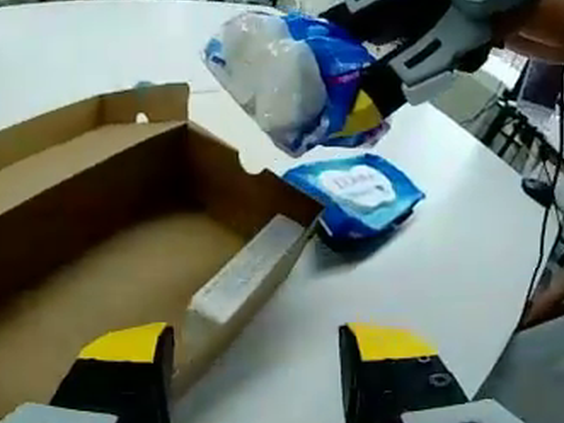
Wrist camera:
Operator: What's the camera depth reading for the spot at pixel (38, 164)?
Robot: 27.9 cm
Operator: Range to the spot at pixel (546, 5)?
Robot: 14.9 cm
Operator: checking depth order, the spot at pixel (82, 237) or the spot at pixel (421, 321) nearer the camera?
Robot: the spot at pixel (82, 237)
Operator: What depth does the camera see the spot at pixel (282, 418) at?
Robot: 24.1 cm
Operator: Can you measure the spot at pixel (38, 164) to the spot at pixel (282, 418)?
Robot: 30.4 cm
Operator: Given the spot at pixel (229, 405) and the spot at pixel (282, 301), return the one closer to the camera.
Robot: the spot at pixel (229, 405)
